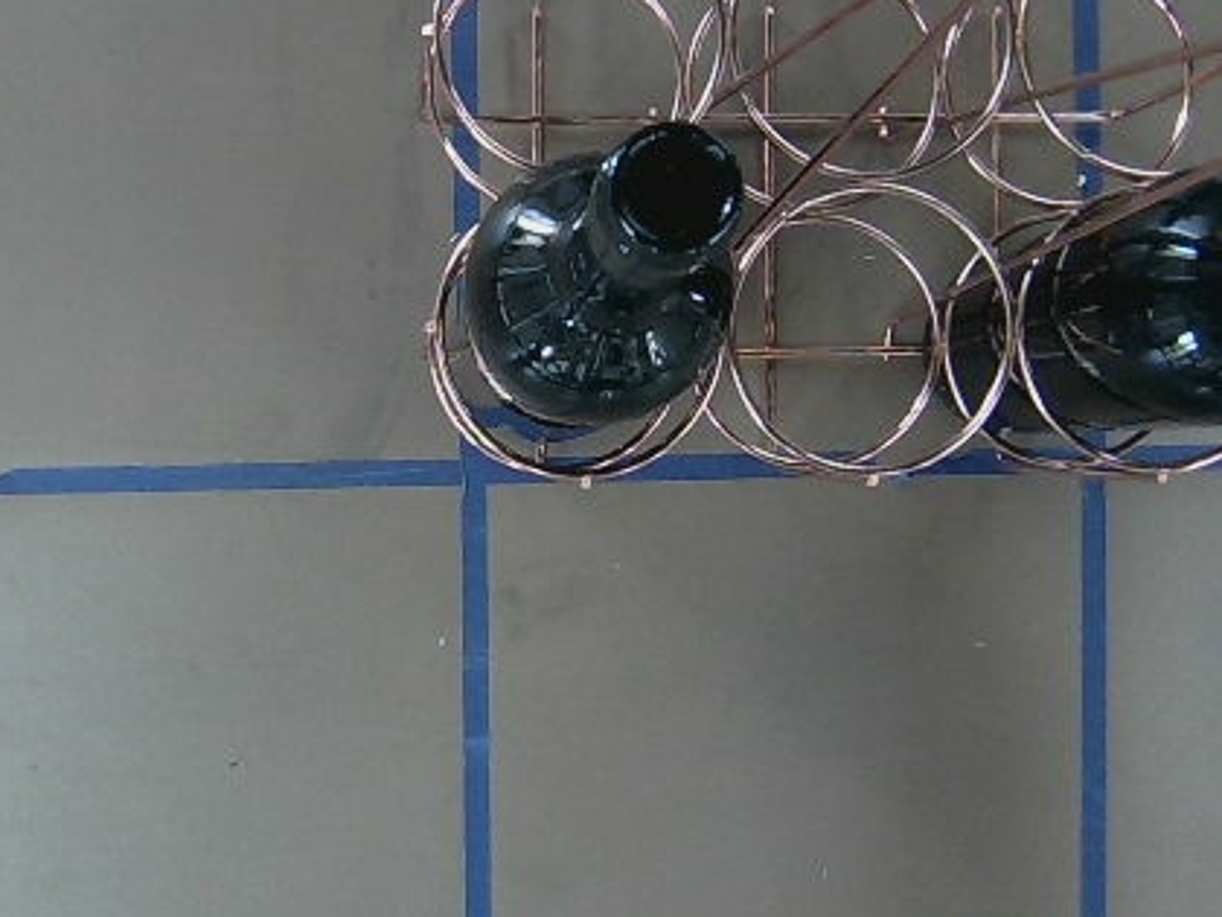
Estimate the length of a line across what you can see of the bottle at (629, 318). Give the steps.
Real size ≈ 6.7 cm
Endpoints: (569, 160), (662, 405)
Size in pixels = √((662 − 569)² + (405 − 160)²) = 262 px
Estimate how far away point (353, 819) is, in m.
0.512
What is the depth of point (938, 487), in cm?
51.4
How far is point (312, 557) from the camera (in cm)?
50.9
